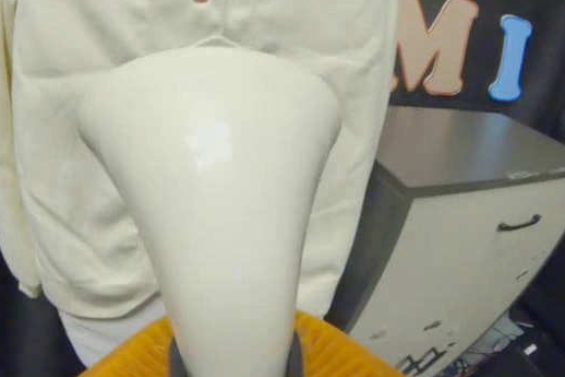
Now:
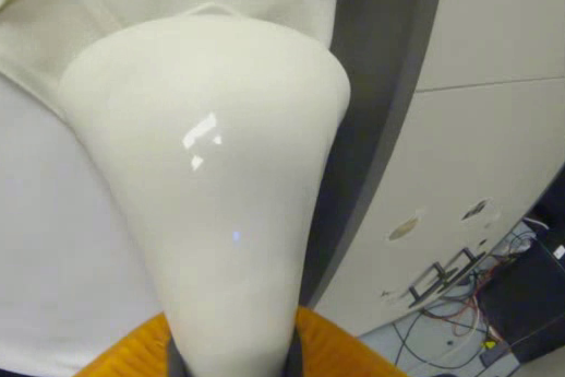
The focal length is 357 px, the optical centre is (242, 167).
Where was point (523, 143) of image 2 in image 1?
[461, 289]
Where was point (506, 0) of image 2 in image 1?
[434, 237]
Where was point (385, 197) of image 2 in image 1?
[364, 319]
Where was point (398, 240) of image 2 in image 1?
[375, 341]
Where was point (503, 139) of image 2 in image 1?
[441, 290]
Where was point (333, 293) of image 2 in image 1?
hidden
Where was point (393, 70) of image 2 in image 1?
[369, 273]
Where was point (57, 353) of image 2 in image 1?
out of view
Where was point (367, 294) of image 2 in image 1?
hidden
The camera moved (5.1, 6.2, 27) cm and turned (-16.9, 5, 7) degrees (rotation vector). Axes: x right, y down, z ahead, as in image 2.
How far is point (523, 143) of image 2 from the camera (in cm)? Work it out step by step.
In image 1: (461, 289)
Lens distortion: too large to triangulate
Estimated depth ≈ 27.5 cm
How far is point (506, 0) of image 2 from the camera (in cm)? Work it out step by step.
In image 1: (434, 237)
Lens distortion: too large to triangulate
Estimated depth ≈ 13.8 cm
